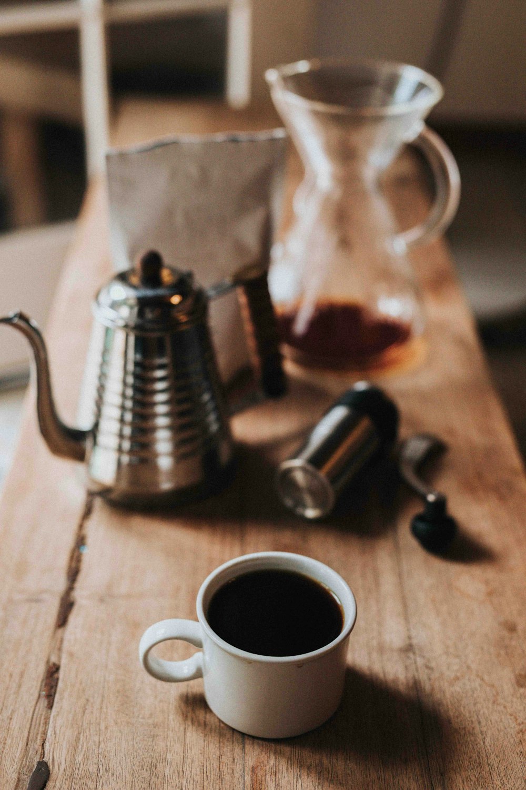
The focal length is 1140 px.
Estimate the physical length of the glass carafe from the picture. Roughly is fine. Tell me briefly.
0.24 metres or so.
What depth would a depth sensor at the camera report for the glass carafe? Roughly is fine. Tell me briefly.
Somewhere near 0.91 metres.
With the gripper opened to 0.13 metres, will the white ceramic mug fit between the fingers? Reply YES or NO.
YES
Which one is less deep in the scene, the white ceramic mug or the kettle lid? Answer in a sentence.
The white ceramic mug is nearer.
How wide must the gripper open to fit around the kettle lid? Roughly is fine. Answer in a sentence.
That'd be about 0.07 metres.
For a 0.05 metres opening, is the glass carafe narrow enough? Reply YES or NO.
NO
